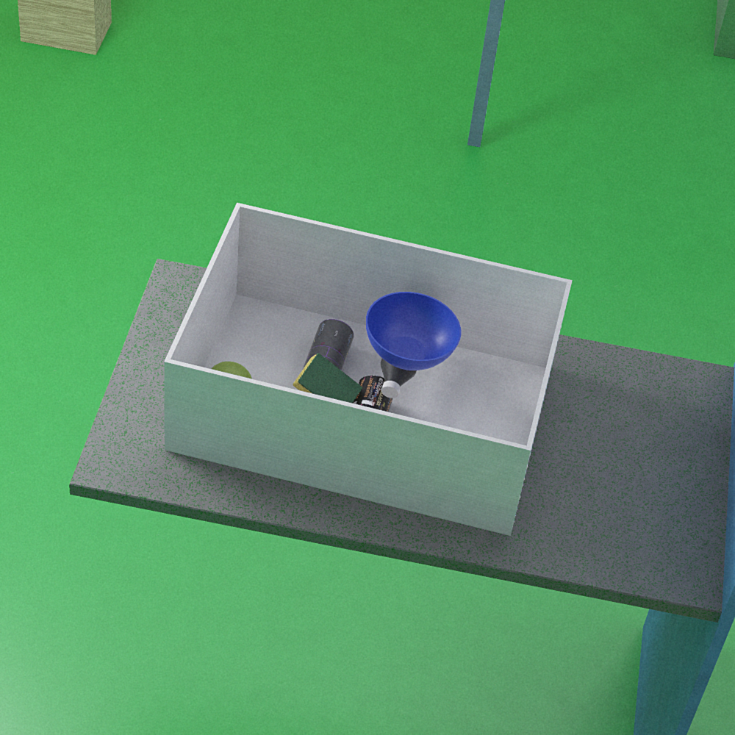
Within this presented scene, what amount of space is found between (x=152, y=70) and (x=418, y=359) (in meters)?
2.299

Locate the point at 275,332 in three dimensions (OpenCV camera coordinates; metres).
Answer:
(-0.165, -0.063, 3.173)

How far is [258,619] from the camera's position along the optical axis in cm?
377.3

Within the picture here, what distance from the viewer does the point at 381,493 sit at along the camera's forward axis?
2.910m

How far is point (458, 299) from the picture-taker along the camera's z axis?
3103 mm

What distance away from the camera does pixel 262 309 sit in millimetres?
3210

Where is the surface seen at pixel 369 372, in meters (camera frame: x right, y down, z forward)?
(0.003, 0.009, 3.126)

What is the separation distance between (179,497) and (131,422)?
0.600ft

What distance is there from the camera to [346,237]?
3.063 metres

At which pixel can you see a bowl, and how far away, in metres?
(412,330), 3.034 metres

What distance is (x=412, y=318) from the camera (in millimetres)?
3034

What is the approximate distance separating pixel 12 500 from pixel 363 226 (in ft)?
4.117

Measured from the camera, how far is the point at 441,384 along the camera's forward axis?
10.241 ft

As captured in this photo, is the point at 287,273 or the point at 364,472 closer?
the point at 364,472

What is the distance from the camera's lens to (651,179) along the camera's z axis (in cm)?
487.5

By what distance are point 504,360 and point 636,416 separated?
0.257 m

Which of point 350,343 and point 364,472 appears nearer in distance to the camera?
point 364,472

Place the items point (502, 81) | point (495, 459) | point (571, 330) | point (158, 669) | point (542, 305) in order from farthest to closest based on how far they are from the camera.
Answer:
point (502, 81) > point (571, 330) > point (158, 669) > point (542, 305) > point (495, 459)
